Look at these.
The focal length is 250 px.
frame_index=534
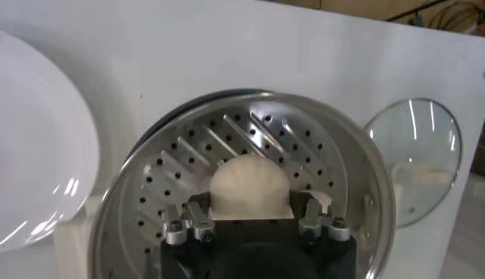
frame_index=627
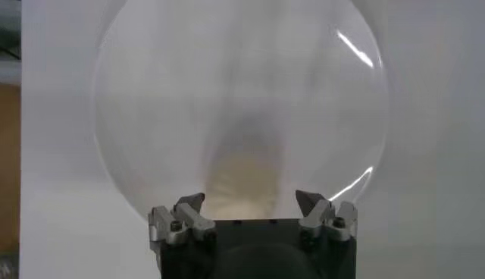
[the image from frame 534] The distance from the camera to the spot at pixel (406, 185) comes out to 531 millimeters.
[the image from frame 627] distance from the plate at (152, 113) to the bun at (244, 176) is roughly 122 millimeters
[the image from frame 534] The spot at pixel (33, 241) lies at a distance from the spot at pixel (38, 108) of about 200 millimeters.
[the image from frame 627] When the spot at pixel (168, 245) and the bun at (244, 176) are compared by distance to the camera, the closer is the spot at pixel (168, 245).
